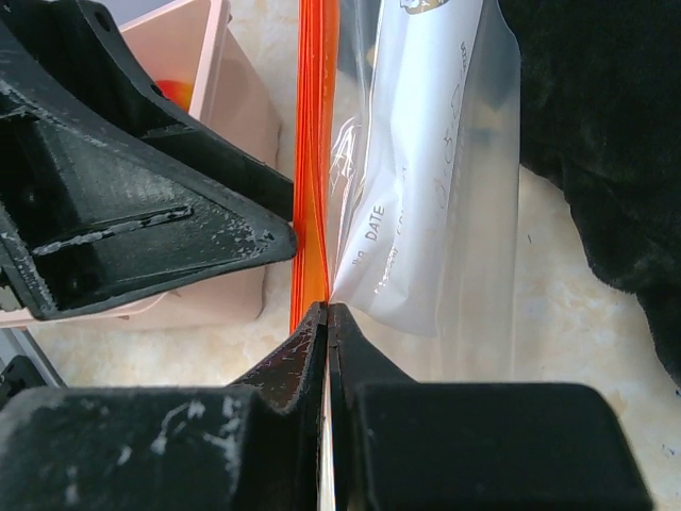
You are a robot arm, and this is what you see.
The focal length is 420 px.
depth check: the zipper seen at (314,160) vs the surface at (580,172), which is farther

The surface at (580,172).

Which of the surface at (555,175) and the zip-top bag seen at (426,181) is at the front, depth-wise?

The zip-top bag seen at (426,181).

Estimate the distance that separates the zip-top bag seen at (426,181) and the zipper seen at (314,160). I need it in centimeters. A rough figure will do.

Approx. 4 cm.

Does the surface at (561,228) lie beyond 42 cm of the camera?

No.

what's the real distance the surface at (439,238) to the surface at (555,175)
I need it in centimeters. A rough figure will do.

Approx. 19 cm.

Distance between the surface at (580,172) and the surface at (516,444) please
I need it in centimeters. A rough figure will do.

Approx. 27 cm.

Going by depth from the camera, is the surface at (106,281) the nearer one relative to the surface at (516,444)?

No.

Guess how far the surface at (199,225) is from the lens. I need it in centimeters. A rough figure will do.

Approx. 14 cm.

